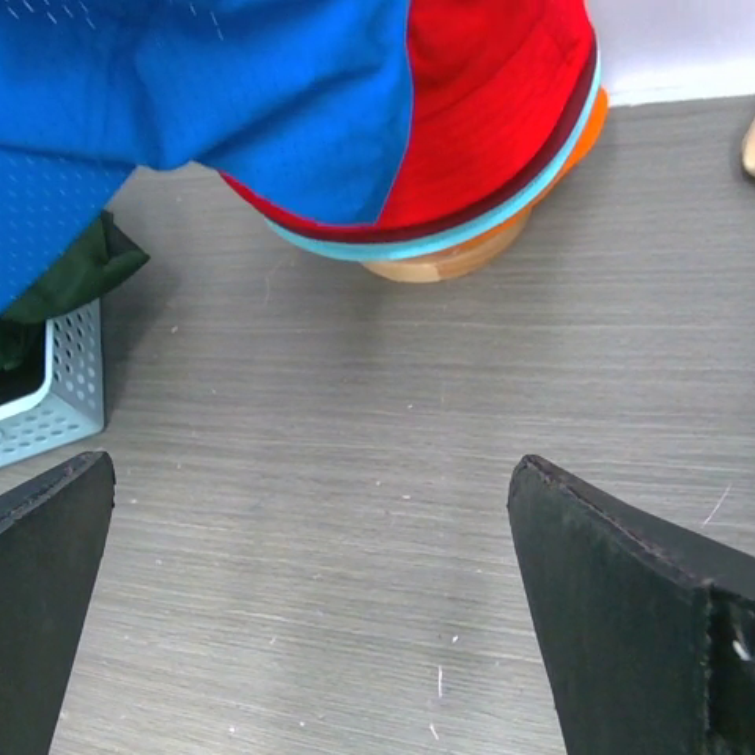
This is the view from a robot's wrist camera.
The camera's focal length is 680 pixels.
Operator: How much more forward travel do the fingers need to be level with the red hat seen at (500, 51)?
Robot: ~27.4 cm
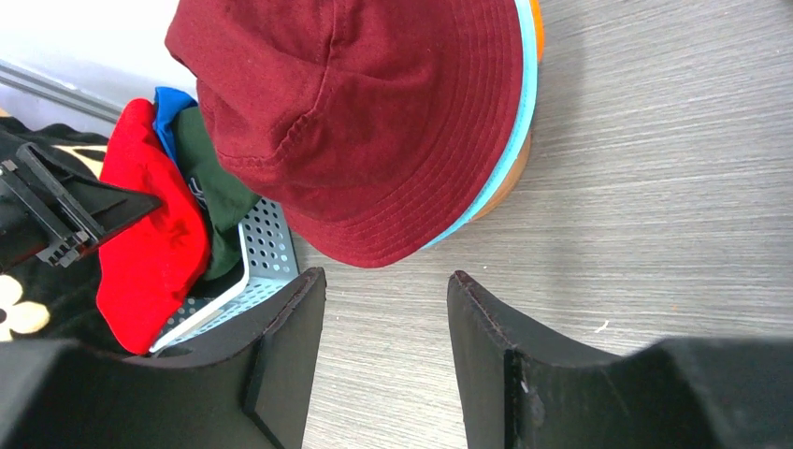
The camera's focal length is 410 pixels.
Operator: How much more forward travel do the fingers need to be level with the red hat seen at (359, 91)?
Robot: ~8.9 cm
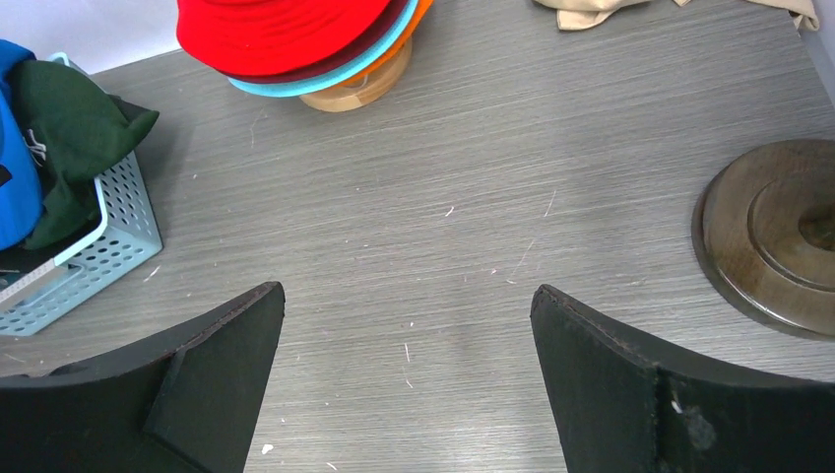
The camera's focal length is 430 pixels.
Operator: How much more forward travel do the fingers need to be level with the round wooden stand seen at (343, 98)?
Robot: ~33.3 cm
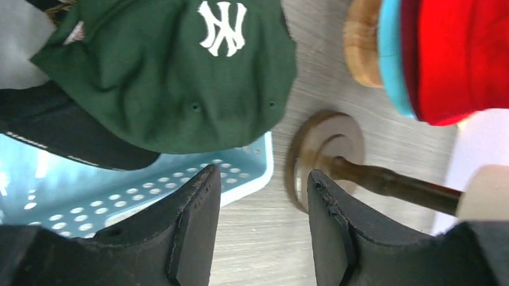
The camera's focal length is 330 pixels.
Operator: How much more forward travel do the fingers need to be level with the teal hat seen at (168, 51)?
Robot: ~10.2 cm
